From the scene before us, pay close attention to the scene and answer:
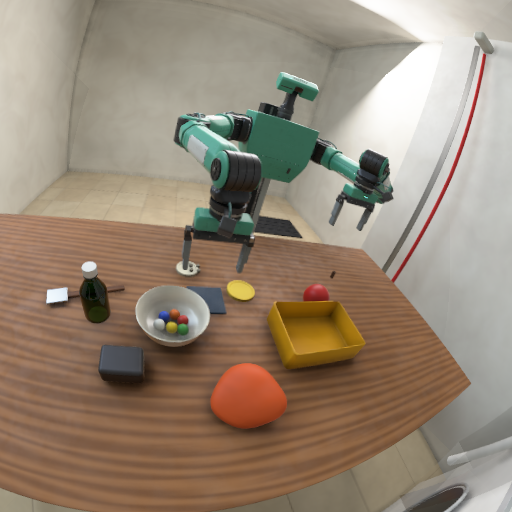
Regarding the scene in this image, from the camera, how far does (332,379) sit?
0.483 m

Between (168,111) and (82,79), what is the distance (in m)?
1.400

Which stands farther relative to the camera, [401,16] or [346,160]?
[401,16]

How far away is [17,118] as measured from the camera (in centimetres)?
126.7

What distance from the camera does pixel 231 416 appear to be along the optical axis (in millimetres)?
343

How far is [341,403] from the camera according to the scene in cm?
43.3

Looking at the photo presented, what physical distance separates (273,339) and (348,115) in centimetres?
307.4

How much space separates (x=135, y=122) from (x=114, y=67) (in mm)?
892

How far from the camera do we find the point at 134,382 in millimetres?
351

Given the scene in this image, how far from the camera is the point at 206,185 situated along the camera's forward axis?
3.612 m

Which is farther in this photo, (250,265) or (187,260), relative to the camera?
(250,265)

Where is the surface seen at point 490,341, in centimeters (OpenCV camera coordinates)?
(127.4, 46.4, 85.5)

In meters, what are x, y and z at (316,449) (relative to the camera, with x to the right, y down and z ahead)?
(0.108, 0.345, 0.338)

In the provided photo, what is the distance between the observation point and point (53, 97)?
5.830ft

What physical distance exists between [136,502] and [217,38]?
3.918 meters

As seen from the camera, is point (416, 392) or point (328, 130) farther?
point (328, 130)

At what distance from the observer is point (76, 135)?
258.0 cm

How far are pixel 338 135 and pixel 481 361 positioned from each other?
9.526 ft

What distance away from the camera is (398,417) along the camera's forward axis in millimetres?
416

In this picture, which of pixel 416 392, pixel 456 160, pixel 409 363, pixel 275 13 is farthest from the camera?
pixel 275 13

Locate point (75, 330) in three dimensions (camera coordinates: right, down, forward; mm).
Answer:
(-364, 150, 391)

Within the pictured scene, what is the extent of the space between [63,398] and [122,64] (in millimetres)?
3677

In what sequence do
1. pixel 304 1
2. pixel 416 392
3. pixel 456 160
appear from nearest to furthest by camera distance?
pixel 416 392
pixel 456 160
pixel 304 1
